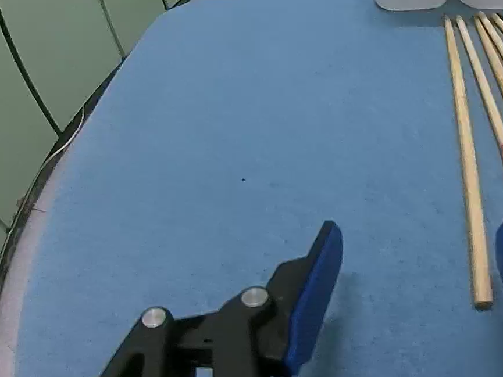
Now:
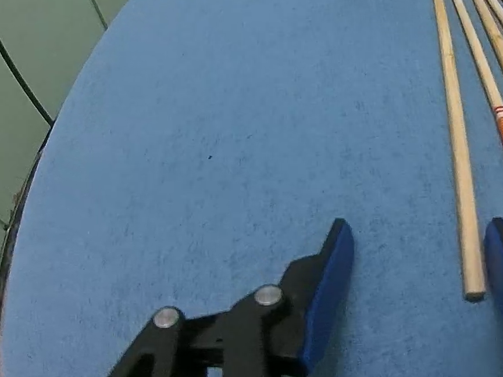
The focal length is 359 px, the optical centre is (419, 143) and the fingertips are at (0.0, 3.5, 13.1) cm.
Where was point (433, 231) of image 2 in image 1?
[445, 251]
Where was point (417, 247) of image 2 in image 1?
[431, 264]
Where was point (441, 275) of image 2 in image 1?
[453, 287]
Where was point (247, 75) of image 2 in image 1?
[274, 106]
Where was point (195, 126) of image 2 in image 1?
[223, 150]
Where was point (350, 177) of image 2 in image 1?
[371, 203]
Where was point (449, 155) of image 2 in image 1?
[461, 185]
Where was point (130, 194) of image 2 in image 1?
[159, 210]
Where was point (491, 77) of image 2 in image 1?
[498, 118]
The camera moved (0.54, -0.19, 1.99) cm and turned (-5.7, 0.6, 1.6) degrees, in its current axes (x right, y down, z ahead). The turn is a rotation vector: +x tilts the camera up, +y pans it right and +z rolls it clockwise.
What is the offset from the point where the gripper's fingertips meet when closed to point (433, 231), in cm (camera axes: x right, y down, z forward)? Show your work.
Match in image 1: (445, 251)
Lens distortion: too large to triangulate
Estimated depth ≈ 12.5 cm
Right of the camera = (x - centre x) × depth / focal length = (433 - 419) × 12.5 / 359 = 0.5 cm
Down from the camera = (y - centre y) × depth / focal length = (231 - 143) × 12.5 / 359 = 3.1 cm
From the fingertips = (right, down, depth) - fingertips = (0.5, 3.1, 12.5) - (0.0, 3.5, 13.1) = (0.5, -0.4, -0.6) cm
Would the fingertips close on that exact spot? yes
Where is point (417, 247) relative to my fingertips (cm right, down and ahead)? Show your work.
Match in image 1: (431, 264)
Lens distortion: too large to triangulate
Estimated depth ≈ 12.2 cm
Right of the camera = (x - centre x) × depth / focal length = (417 - 419) × 12.2 / 359 = -0.1 cm
Down from the camera = (y - centre y) × depth / focal length = (247 - 143) × 12.2 / 359 = 3.5 cm
From the fingertips = (right, down, depth) - fingertips = (-0.1, 3.5, 12.2) - (0.0, 3.5, 13.1) = (-0.1, 0.0, -0.9) cm
Would the fingertips close on that exact spot? yes
